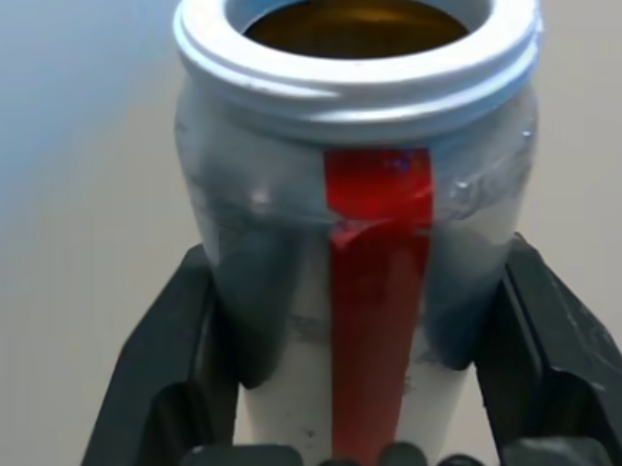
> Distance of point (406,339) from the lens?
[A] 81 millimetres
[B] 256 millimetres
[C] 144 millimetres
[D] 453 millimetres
A
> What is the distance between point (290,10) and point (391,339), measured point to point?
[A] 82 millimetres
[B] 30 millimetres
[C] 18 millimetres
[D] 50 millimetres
D
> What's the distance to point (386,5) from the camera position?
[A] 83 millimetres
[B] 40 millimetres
A
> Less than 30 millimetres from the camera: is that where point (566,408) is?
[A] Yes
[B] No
B
